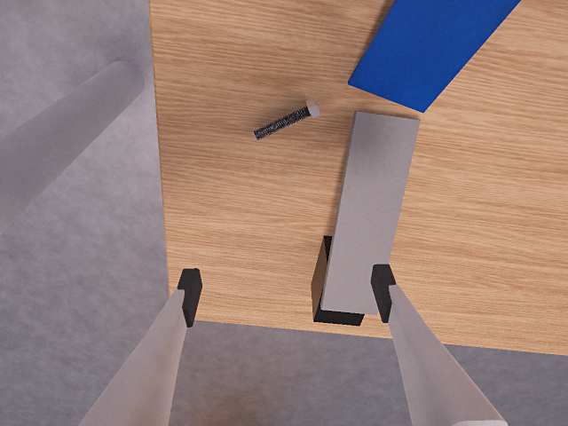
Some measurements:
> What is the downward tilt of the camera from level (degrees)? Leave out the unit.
54
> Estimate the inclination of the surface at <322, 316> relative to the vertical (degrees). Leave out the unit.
90
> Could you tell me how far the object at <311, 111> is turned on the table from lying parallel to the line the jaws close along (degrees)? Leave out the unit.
25
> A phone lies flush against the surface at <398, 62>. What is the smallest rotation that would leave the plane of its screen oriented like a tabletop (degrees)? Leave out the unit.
21
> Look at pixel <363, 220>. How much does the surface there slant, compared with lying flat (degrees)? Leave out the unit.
21
